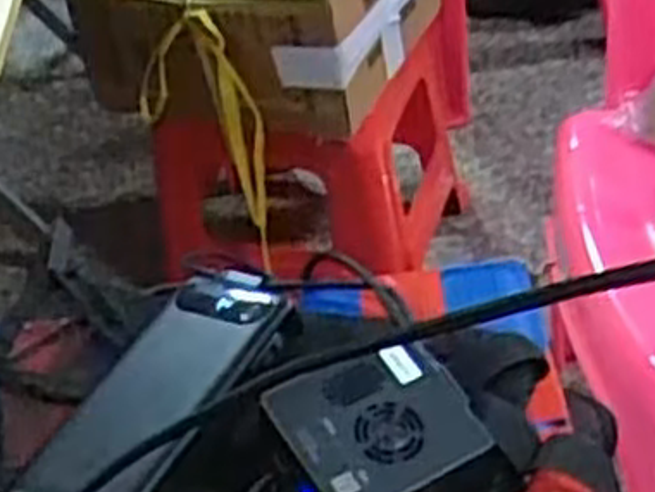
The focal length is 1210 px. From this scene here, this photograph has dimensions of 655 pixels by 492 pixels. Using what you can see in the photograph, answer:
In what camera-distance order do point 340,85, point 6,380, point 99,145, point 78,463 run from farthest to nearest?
point 99,145 → point 340,85 → point 6,380 → point 78,463

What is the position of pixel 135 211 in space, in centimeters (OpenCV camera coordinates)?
(-26.2, -4.7, 165.5)

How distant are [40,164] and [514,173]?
28.27 inches

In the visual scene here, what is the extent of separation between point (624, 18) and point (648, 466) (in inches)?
17.00

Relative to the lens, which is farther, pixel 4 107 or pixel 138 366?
pixel 4 107

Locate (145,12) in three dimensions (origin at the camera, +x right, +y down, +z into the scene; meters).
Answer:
(-0.192, -0.245, 1.271)

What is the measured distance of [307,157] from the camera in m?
1.30

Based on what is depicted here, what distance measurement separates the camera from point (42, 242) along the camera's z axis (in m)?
1.60

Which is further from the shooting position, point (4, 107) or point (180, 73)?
point (4, 107)

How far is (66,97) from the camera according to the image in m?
2.01

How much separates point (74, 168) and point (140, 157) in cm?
10.3

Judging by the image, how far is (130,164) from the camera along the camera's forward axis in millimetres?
1802

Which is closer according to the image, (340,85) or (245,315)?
(245,315)

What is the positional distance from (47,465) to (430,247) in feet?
3.26

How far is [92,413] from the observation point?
1.941ft

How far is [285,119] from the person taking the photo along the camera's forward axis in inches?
48.76

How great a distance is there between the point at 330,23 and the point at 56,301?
58.6 cm

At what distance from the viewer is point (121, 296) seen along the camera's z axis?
671mm

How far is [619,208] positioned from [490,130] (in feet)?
2.32

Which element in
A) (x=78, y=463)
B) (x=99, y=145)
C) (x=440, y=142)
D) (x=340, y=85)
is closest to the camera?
(x=78, y=463)

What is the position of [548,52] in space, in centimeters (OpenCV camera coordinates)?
(35.3, -30.8, 191.9)

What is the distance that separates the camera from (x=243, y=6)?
1.16 m

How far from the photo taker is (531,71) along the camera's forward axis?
1.87 meters
